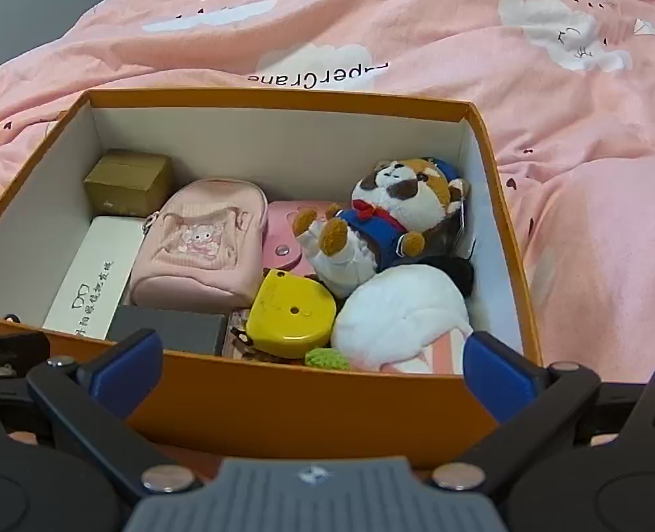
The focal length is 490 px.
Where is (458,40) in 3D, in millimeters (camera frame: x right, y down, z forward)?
(159, -266, 535)

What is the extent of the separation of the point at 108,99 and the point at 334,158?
0.18 metres

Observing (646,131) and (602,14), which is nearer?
(646,131)

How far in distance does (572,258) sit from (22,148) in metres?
0.49

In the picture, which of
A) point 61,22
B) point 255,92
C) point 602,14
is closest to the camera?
point 255,92

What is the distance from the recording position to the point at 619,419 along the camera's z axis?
7.7 cm

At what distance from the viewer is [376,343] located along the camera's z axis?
0.27 meters

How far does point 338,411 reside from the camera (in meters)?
0.22

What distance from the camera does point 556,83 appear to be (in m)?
0.51

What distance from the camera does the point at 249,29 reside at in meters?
0.55

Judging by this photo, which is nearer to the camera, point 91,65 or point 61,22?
point 91,65

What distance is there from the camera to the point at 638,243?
257mm

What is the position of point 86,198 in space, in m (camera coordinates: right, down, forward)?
(-0.193, -0.051, 0.363)

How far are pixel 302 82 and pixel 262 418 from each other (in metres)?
0.44

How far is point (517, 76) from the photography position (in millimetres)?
496

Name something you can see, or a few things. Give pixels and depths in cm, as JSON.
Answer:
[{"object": "plush toys", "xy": [389, 221], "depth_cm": 31.4}]

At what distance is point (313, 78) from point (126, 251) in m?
0.34

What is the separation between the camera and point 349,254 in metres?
0.29
